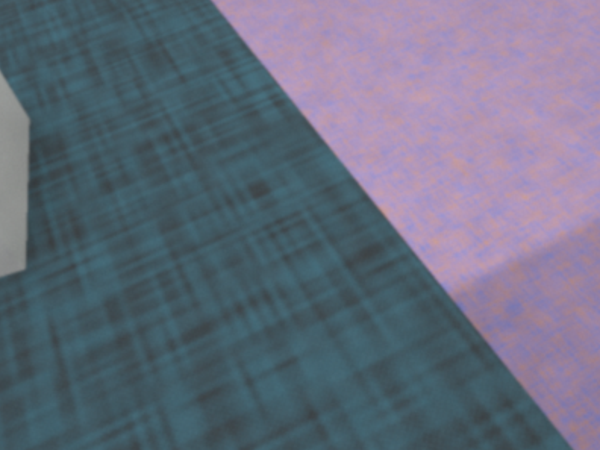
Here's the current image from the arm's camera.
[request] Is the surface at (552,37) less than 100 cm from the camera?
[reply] No
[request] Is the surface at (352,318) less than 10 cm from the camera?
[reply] No
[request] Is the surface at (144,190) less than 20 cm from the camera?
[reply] No
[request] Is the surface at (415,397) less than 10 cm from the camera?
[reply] No
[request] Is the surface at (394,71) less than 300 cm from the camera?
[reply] Yes
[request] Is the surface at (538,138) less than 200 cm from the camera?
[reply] Yes
